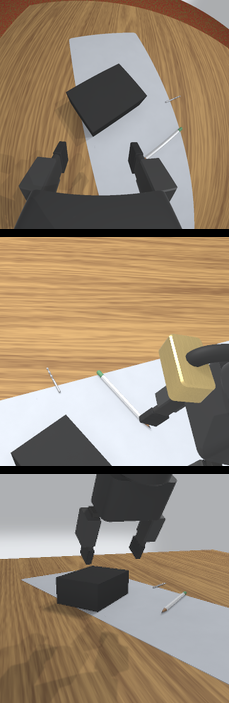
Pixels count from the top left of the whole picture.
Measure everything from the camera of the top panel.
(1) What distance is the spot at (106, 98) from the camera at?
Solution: 21.6 centimeters
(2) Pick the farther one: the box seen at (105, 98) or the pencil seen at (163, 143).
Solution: the pencil
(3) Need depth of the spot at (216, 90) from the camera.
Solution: 34.1 centimeters
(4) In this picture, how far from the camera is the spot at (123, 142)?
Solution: 24.7 centimeters
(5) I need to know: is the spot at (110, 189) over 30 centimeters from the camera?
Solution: nope
